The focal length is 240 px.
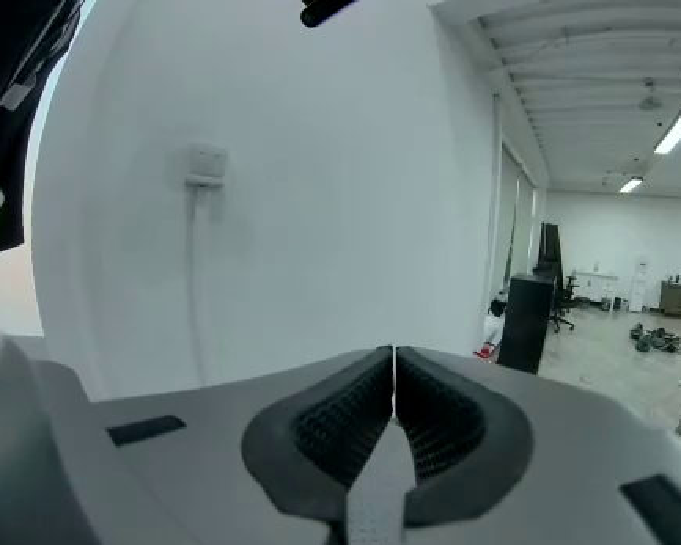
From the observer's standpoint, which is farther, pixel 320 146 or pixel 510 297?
pixel 510 297

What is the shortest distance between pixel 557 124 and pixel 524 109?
1.996ft

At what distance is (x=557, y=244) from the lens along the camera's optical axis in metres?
3.556

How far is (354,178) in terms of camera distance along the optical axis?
73.7cm

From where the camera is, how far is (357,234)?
80.2 cm

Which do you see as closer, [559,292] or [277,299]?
[277,299]

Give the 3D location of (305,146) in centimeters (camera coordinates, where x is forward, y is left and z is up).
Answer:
(61.1, 10.9, 34.5)

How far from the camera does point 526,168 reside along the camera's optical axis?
2.687 metres

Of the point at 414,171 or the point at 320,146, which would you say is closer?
the point at 320,146

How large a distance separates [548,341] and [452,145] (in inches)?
127.81

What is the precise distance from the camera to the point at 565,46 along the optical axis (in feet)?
2.256

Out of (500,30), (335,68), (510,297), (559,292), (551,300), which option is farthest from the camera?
(559,292)

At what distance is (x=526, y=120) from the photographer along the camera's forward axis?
71.03 inches

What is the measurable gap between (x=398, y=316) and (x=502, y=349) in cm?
167.7

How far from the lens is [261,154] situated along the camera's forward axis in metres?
0.550

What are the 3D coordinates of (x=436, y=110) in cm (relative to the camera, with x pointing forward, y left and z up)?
(92.4, -44.7, 79.8)

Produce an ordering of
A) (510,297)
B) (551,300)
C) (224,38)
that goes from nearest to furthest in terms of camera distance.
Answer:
1. (224,38)
2. (551,300)
3. (510,297)

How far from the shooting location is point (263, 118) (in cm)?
52.3

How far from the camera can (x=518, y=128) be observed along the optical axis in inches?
72.59

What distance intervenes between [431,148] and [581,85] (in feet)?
6.221

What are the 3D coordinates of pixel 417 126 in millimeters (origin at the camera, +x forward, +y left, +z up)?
(868, -318, 640)

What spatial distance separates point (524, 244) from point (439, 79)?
13.381 feet

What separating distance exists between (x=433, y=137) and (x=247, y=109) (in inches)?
33.78
